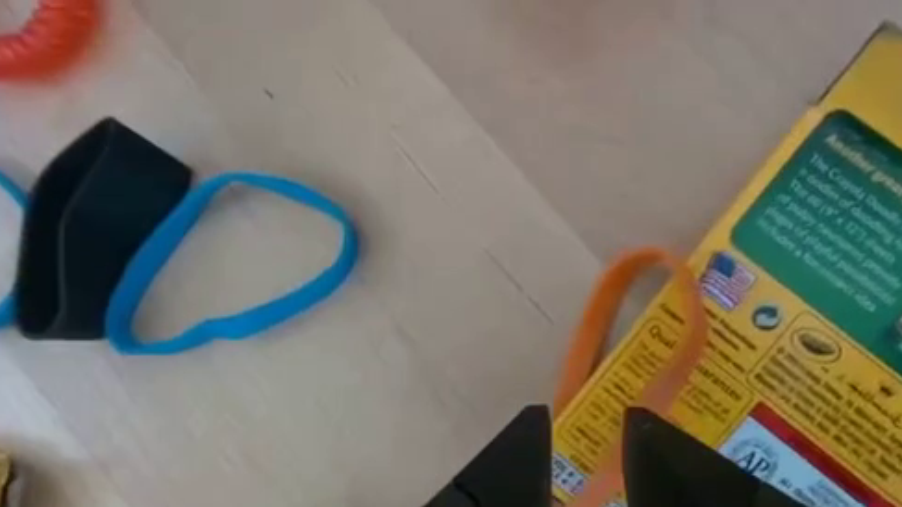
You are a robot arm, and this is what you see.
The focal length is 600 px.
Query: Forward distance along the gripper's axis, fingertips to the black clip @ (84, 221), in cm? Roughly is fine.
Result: 5 cm.
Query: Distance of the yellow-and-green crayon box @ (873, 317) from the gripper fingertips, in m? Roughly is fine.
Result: 0.06 m.
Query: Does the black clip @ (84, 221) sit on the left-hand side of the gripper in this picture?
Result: Yes.
